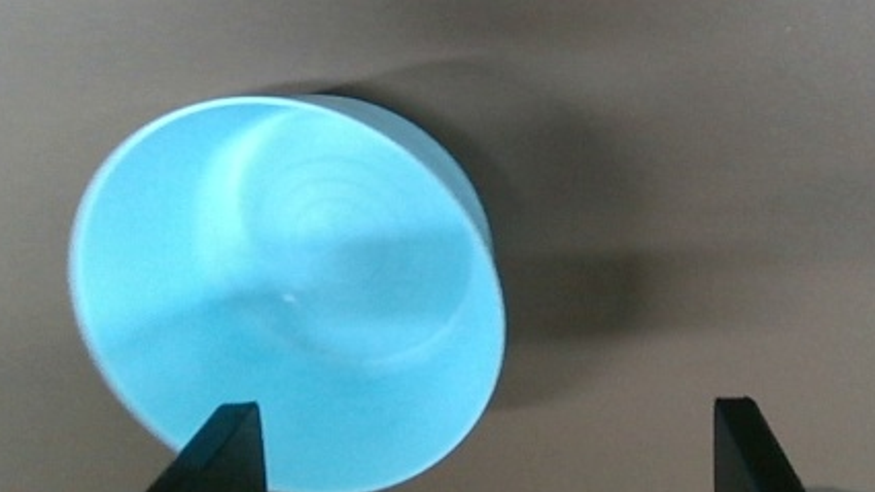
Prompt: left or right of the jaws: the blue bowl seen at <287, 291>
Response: left

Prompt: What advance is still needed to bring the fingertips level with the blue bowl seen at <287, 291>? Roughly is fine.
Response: 10 cm

